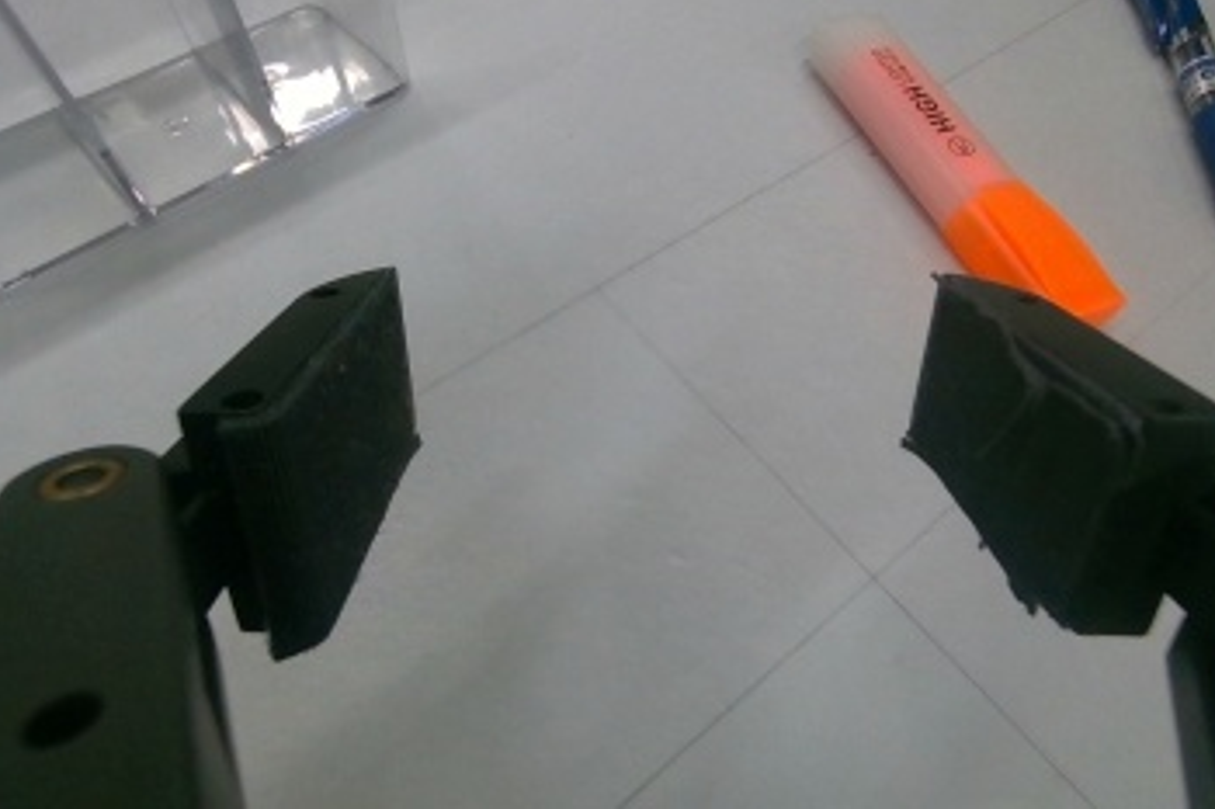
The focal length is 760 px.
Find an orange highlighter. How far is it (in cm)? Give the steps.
Location: (963, 164)
Edges: (924, 214), (993, 150)
Apparent size = sqrt((993 - 924)**2 + (214 - 150)**2) = 94 px
Actual size ~ 2.4 cm
Depth = focal length * actual size / apparent size = 760 * 2.4 / 94 = 19.4 cm
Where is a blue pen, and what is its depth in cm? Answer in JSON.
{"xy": [1209, 102], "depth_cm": 21.9}
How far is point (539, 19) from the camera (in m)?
0.245
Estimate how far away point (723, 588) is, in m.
0.150
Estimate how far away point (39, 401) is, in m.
0.166
